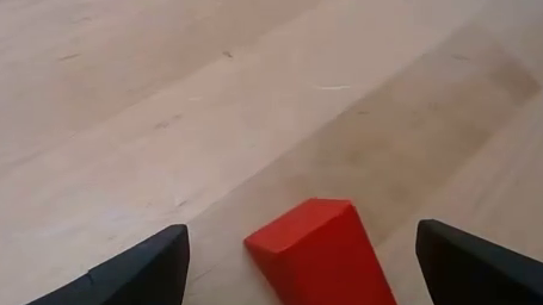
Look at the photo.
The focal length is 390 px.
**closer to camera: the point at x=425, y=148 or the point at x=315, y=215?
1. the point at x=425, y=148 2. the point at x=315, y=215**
2. the point at x=315, y=215

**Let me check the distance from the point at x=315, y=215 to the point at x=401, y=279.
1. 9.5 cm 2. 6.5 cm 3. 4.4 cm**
3. 4.4 cm

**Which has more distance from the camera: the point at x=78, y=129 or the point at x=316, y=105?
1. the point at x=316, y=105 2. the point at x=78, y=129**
1. the point at x=316, y=105

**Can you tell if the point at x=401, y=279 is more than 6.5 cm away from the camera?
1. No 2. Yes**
2. Yes

